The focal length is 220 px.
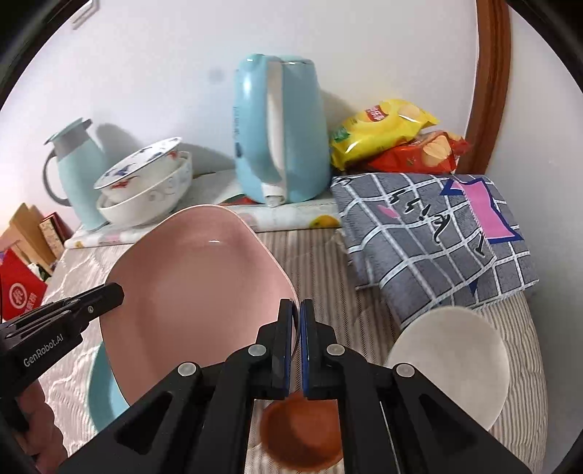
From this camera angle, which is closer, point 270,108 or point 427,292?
point 427,292

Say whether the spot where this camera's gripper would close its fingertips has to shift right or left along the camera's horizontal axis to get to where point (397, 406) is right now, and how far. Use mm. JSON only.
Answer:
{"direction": "right", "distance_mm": 31}

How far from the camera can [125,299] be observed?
13.9cm

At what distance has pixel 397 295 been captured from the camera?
0.17m

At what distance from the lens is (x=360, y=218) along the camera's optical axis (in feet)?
0.71

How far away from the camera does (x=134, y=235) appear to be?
11.57 inches

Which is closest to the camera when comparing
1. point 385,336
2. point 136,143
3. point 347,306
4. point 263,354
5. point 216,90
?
point 263,354

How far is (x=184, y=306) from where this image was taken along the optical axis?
0.502 feet

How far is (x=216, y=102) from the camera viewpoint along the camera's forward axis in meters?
0.33

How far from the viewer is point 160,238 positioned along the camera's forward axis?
0.16 meters

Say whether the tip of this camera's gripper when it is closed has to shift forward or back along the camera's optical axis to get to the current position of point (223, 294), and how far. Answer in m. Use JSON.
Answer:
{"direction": "forward", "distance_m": 0.026}

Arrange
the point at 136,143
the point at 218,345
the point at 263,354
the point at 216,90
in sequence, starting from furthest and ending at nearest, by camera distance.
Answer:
the point at 136,143 > the point at 216,90 > the point at 218,345 > the point at 263,354

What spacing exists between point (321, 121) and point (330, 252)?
0.18 metres

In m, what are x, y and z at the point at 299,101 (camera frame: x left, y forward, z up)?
(-0.004, 0.227, 0.176)

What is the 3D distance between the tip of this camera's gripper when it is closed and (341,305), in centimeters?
10.8

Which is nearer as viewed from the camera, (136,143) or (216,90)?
(216,90)

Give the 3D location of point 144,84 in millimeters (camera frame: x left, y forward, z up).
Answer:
(292, 267, 316)

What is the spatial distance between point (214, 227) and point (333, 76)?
34.1 cm

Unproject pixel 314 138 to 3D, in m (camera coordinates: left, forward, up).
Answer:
(-0.024, 0.268, 0.144)

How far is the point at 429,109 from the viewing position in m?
0.33

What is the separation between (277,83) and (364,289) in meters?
0.25

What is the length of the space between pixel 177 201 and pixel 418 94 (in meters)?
0.49

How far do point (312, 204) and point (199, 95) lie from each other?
301mm

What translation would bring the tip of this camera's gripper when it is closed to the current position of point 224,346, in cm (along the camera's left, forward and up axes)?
(5.1, 1.1, -3.2)

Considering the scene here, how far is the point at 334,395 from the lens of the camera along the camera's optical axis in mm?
65

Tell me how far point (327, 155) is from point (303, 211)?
0.10 metres

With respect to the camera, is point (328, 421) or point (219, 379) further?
point (328, 421)
